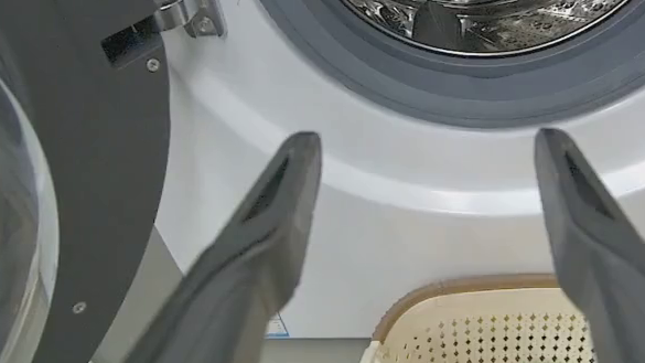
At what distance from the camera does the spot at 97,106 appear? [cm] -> Approximately 32.6 cm.
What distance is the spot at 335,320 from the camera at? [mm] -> That's 597 mm.
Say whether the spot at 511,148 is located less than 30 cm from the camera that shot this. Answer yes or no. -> no
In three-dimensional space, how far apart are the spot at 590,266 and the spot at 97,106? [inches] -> 12.1 in
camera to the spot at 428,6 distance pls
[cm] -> Somewhere near 42.7 cm.
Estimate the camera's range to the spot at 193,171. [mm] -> Estimated at 465 mm.
